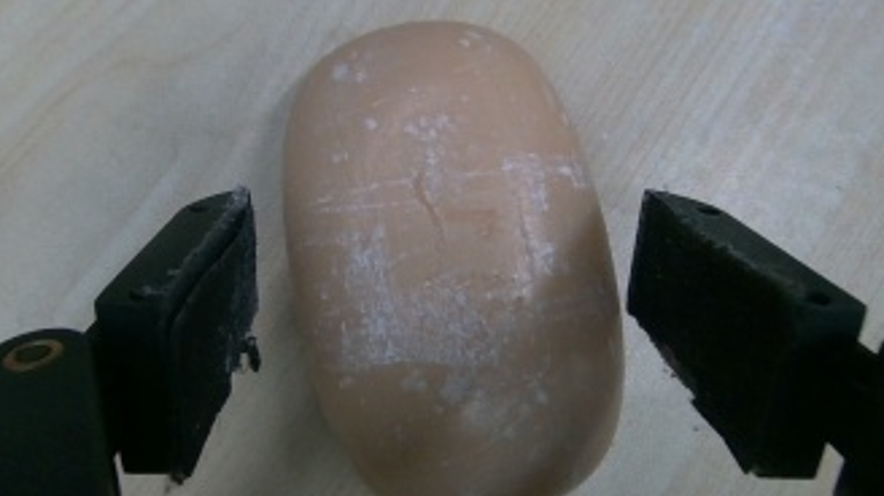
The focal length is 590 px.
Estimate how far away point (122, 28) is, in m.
0.13
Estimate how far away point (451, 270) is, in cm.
9.6
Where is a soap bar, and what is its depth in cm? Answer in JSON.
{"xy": [451, 254], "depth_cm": 9.7}
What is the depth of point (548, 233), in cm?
9.9
